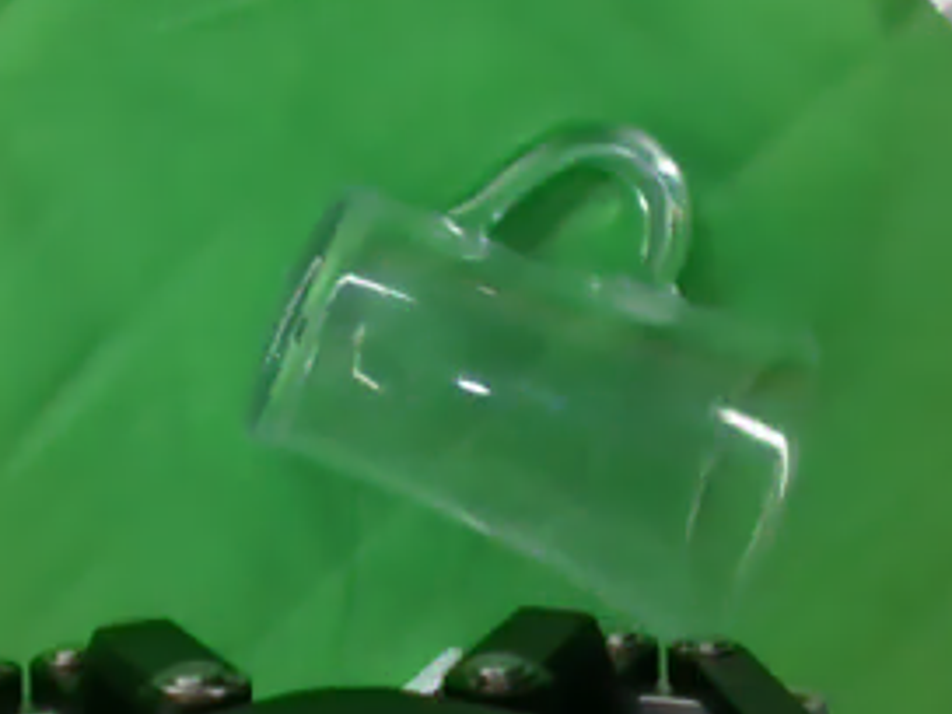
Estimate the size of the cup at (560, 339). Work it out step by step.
Actual size ≈ 15.1 cm
Edges: (322, 223), (791, 451)
Apparent size = √((791 - 322)² + (451 - 223)²) = 521 px
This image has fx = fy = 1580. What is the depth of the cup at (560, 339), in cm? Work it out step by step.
Distance = focal length × actual size / apparent size = 1580 × 15.1 / 521 = 45.8 cm
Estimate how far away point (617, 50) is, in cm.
44.2
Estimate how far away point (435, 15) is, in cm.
44.1
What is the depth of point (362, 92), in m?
0.445
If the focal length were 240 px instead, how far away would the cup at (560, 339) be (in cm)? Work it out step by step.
Distance = focal length × actual size / apparent size = 240 × 15.1 / 521 = 7.0 cm
